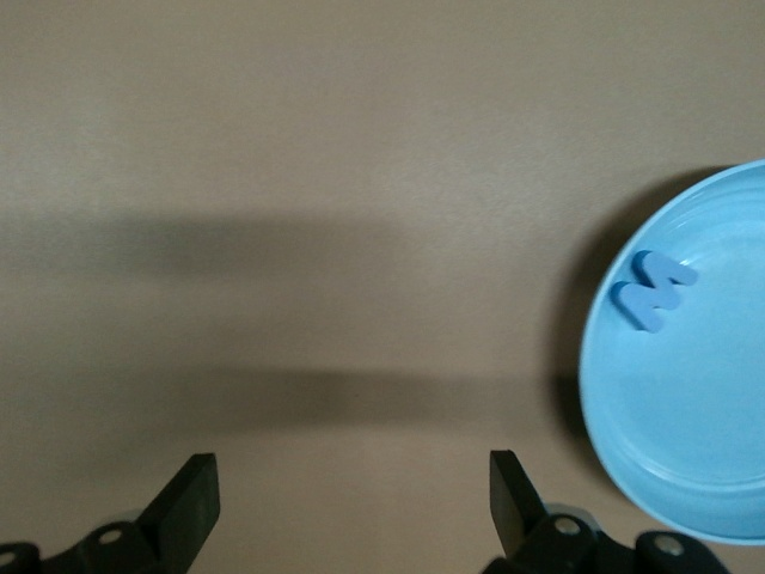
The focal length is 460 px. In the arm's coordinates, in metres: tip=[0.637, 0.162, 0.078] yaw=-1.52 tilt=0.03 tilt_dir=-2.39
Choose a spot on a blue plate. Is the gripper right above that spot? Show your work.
Blue plate: at (673, 367)
Where the gripper would land: (360, 381)
Error right in the picture: about 0.168 m
Error up in the picture: about 0.003 m
Picture right, in the arm's axes = (cos(yaw), sin(yaw)) = (cos(-1.52), sin(-1.52)) = (0.051, -0.999)
Picture up, in the arm's axes = (-sin(yaw), cos(yaw)) = (0.999, 0.051)
Move = error right * picture right + error up * picture up = 0.168 * (0.051, -0.999) + 0.003 * (0.999, 0.051) = (0.012, -0.168) m
New position = tip + move = (0.637, 0.162) + (0.012, -0.168) = (0.649, -0.006) m
Length of the move = sqrt(0.012^2 + (-0.168)^2) = 0.168 m
Lined up (within 0.02 m)? 0.168 >= 0.02, so no
